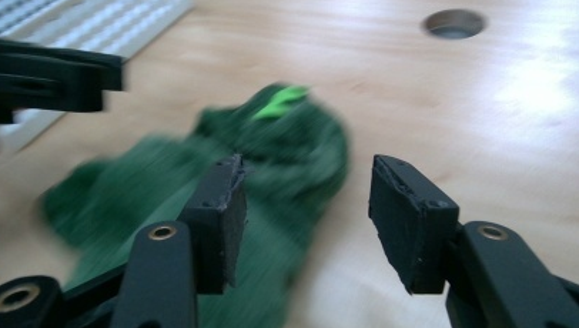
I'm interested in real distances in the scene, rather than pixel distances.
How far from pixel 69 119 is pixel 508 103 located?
1.229 feet

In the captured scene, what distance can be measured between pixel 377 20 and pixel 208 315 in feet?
0.95

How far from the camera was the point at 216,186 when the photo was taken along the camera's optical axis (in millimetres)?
80

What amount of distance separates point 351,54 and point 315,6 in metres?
0.11

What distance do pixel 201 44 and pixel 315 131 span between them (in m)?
0.22

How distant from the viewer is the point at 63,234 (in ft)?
0.66

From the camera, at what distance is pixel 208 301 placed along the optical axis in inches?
4.90

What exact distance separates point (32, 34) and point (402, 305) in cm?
35.4

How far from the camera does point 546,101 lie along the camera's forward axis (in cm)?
19.9

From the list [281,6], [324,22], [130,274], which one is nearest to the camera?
[130,274]

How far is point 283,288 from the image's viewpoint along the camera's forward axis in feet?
0.49

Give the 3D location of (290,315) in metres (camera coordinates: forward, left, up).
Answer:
(0.151, 0.000, -0.074)

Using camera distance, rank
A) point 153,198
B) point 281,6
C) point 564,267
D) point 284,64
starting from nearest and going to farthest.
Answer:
point 564,267, point 153,198, point 284,64, point 281,6

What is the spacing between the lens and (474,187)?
173 millimetres

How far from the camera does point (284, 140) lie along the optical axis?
184mm

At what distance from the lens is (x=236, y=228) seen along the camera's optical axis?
0.271 feet

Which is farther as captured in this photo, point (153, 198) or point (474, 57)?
point (474, 57)

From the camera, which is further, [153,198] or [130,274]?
[153,198]

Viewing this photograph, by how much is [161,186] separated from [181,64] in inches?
7.30

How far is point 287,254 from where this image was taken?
15.4 cm

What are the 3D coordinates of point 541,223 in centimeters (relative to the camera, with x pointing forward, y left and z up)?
(15.5, -12.5, -2.9)

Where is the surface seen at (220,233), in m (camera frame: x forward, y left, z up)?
(0.071, 0.016, -0.016)

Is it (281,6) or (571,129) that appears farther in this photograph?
(281,6)
